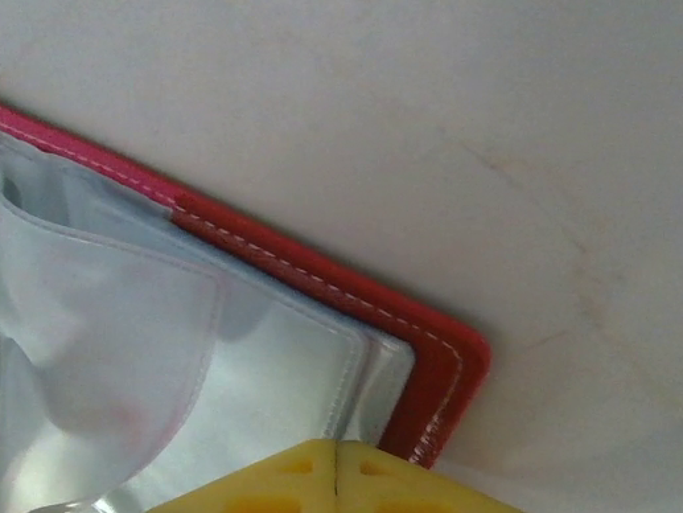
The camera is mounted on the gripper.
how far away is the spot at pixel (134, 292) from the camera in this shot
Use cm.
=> 10 cm.
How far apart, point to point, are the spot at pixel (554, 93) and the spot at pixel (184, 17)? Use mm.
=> 55 mm.
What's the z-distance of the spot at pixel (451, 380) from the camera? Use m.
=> 0.08 m.
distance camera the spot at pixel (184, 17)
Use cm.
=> 8 cm.
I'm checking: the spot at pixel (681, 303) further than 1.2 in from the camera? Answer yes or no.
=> Yes.
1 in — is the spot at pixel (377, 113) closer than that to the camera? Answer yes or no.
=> No.
